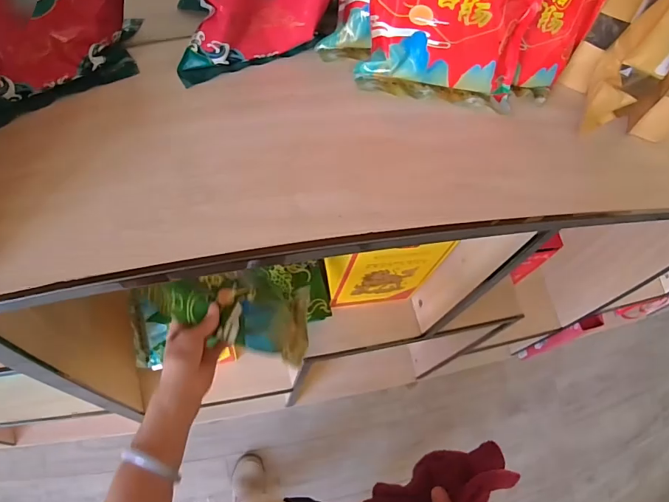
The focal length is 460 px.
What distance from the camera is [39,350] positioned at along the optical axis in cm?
47.6

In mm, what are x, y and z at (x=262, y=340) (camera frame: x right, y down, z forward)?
(-84, 103, 517)

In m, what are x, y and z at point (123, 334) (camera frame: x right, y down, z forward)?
(-0.349, 0.131, 0.683)

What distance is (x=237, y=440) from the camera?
127.1 centimetres

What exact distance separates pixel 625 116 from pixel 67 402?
1.184 m

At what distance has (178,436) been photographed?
0.431 metres

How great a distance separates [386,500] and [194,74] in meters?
0.535

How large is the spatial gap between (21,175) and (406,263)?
505 millimetres

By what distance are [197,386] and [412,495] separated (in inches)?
11.04

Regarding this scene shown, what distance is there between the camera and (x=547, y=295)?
1.251 m

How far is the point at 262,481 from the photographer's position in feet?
3.933

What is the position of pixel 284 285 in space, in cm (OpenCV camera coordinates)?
(-8.0, 5.4, 72.3)

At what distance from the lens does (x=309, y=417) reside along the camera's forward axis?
137.3 centimetres

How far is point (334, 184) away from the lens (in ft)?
1.223

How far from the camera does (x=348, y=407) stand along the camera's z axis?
1.439 meters

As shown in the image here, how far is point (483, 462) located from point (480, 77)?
16.20 inches

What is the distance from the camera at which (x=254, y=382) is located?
1.097m
